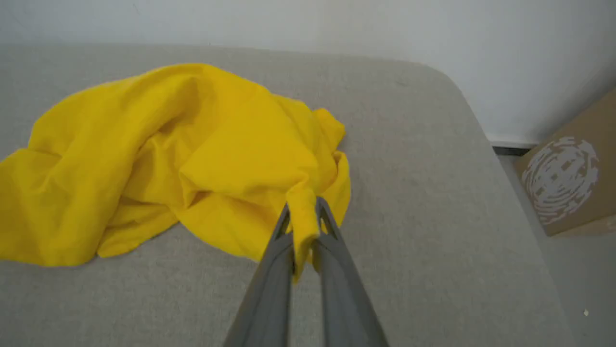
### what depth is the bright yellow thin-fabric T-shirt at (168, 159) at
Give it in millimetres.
Roughly 180 mm.

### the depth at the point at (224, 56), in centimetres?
Roughly 35 cm.

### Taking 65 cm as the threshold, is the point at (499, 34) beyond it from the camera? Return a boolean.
False

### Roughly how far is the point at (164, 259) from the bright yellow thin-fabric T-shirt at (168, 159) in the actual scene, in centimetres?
Roughly 8 cm.

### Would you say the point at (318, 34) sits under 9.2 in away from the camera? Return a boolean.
False

